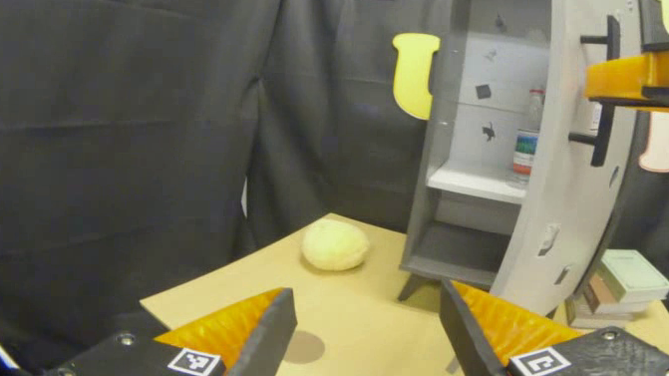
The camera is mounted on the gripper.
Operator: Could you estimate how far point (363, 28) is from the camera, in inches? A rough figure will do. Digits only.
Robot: 40
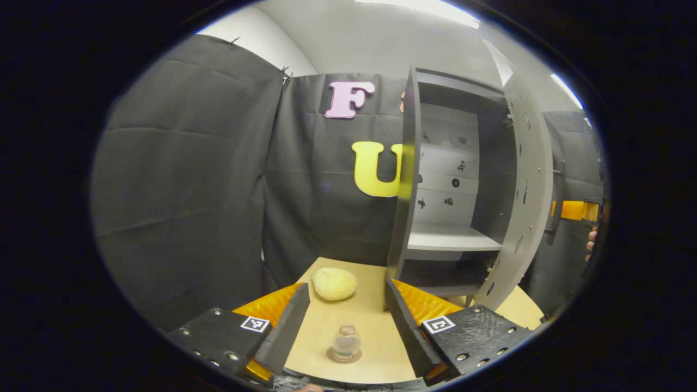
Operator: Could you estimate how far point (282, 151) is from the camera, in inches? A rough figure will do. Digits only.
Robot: 38
